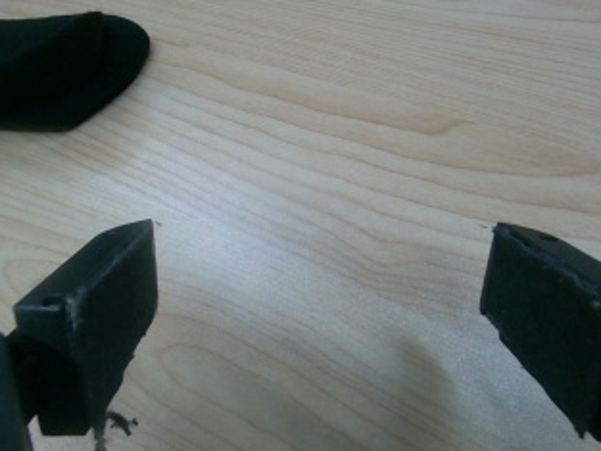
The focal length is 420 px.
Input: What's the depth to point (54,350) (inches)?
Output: 2.4in
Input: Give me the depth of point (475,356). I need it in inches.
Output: 4.7in
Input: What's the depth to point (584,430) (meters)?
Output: 0.070m
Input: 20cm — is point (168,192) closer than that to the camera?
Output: yes
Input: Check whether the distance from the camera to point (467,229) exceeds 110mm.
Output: yes
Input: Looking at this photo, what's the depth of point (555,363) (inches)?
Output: 3.0in
